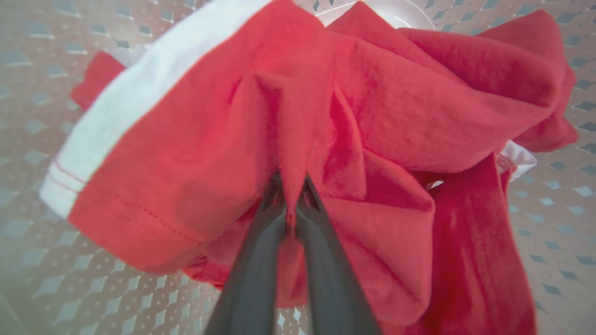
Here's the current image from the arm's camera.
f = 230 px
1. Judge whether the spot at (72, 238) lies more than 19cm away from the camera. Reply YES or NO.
NO
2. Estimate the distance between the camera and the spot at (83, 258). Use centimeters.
9.6cm
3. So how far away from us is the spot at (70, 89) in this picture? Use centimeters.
9.1cm
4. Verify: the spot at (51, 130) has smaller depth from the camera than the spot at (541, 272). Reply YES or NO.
YES
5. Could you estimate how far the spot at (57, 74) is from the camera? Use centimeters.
8.3cm
